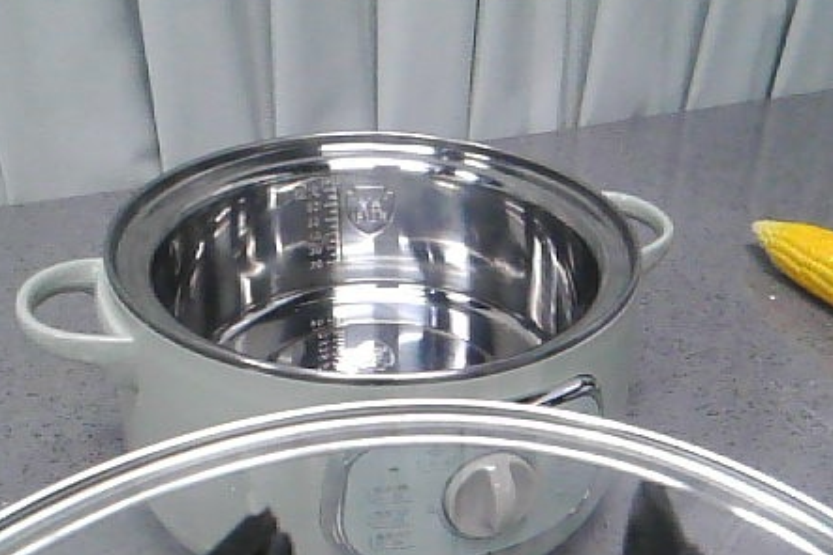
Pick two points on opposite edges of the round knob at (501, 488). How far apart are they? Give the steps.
Real size ≈ 3.9 cm
Opposite edges: (447, 516), (534, 472)
Apparent size = √((534 − 447)² + (516 − 472)²) = 97 px
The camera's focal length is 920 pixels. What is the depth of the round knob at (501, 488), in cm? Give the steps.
Distance from the camera = focal length × real size ÷ apparent size = 920 × 3.9 ÷ 97 = 37.0 cm
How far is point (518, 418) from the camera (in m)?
0.198
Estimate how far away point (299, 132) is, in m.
0.794
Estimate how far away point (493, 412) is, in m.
0.196
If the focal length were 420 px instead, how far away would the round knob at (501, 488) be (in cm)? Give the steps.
Distance from the camera = focal length × real size ÷ apparent size = 420 × 3.9 ÷ 97 = 16.9 cm
